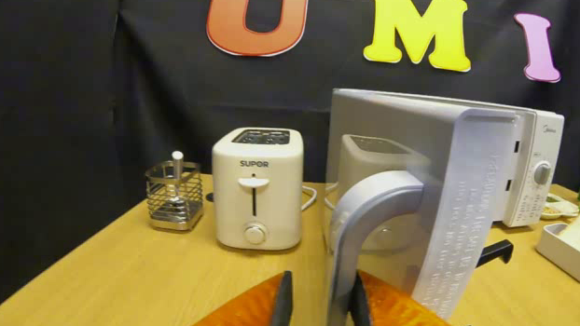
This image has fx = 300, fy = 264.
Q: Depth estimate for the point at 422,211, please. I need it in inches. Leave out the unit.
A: 4.3
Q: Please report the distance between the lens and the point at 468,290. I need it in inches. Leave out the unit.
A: 11.2
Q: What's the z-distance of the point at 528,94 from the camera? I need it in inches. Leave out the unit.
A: 27.6
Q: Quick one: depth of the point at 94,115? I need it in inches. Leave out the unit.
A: 24.0
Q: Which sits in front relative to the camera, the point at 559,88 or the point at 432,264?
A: point at 432,264
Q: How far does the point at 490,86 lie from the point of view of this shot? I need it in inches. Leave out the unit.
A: 28.3
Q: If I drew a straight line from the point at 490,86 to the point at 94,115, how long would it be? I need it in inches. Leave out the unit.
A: 43.1
